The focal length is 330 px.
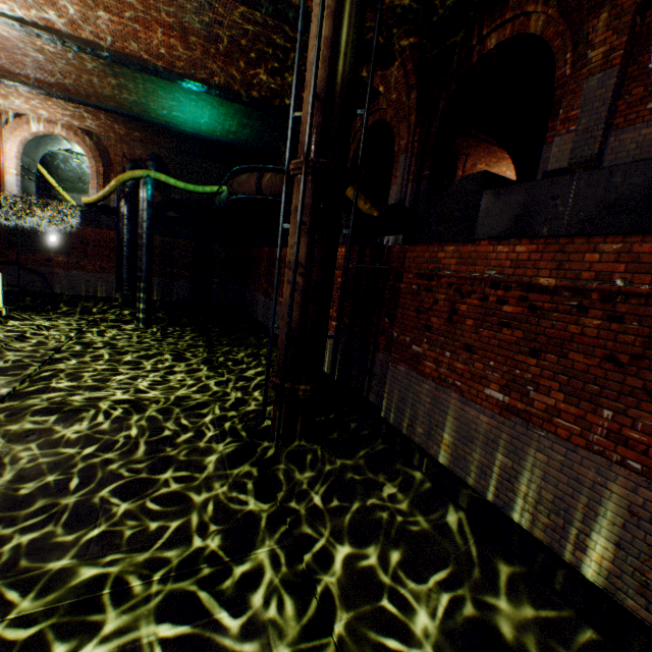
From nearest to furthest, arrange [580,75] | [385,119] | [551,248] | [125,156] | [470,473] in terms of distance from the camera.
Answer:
[551,248], [470,473], [580,75], [385,119], [125,156]

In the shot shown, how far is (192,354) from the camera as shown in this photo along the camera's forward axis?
12.6 metres

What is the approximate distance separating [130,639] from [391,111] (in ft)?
42.8

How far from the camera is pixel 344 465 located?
5895 mm

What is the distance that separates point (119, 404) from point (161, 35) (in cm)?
1049

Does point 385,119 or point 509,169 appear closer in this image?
point 385,119

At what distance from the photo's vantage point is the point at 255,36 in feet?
29.9

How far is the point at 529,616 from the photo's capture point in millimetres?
3381

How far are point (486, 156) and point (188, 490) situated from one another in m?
17.2

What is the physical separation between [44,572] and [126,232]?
1648cm

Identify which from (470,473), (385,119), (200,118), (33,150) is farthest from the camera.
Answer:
(33,150)

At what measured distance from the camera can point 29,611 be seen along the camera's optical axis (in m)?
3.34

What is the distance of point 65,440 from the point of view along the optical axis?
6496 millimetres

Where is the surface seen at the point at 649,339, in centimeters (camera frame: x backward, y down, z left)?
(-308, 13, -305)

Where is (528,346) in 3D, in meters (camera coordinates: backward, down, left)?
(-4.11, 0.26, -2.55)

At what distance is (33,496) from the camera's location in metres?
5.03

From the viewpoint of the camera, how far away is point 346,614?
358cm

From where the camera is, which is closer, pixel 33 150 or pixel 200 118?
pixel 200 118

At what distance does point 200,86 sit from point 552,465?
14233 mm

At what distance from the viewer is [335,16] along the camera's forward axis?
5562mm

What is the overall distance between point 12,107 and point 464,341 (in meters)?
23.4

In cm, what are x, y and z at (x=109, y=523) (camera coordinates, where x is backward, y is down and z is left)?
(-471, 285, 313)

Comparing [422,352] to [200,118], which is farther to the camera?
[200,118]
